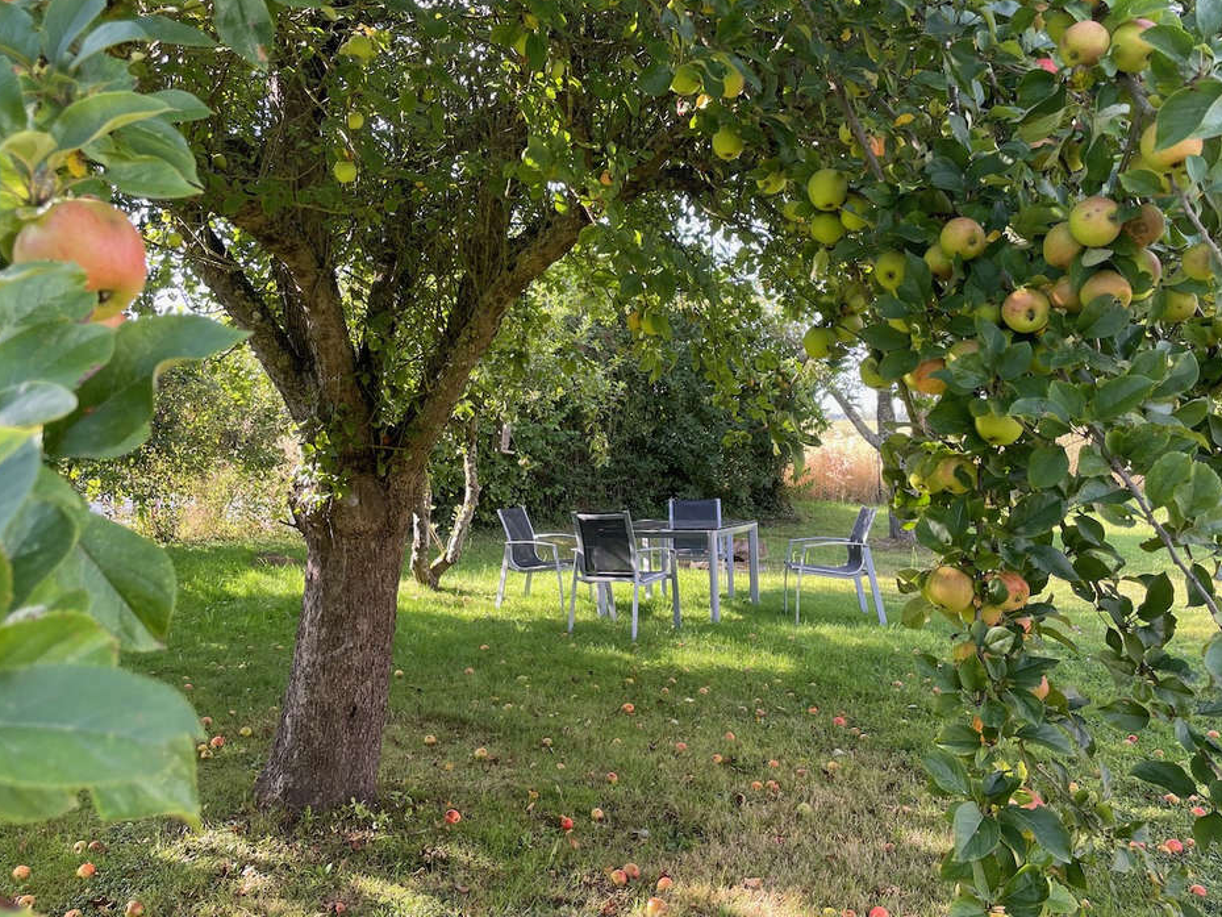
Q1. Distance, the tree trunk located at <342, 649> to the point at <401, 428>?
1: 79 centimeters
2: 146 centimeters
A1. 1: 79 centimeters

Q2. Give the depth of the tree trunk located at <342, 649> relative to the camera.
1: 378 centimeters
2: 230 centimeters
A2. 1: 378 centimeters

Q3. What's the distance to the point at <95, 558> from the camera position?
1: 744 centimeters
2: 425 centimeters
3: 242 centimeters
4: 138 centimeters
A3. 4: 138 centimeters

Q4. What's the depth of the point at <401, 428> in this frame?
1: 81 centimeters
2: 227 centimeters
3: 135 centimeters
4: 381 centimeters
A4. 4: 381 centimeters

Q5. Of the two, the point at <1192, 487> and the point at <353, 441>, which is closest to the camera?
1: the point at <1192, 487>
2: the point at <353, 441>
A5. 1: the point at <1192, 487>

